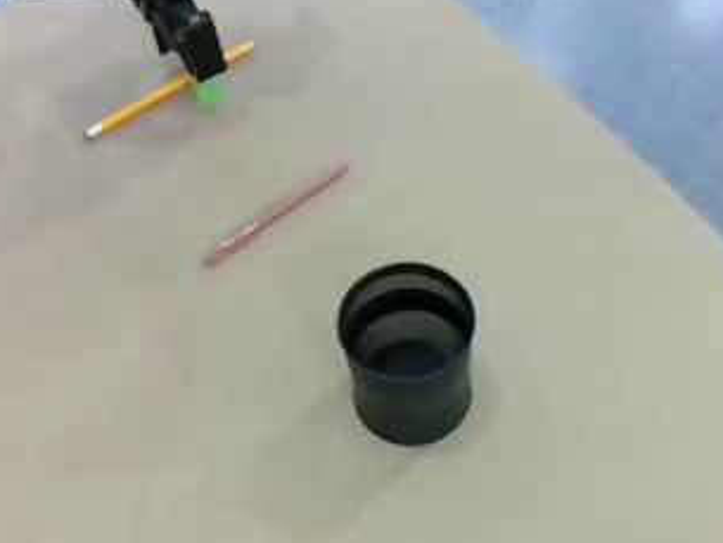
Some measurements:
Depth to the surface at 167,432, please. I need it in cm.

59.3 centimetres.

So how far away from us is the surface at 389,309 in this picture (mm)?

It's about 552 millimetres away.

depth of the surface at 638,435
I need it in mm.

That's 557 millimetres.

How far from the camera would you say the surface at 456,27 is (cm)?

That's 80.5 centimetres.

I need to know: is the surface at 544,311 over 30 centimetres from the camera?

yes

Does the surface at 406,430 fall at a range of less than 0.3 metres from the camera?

no

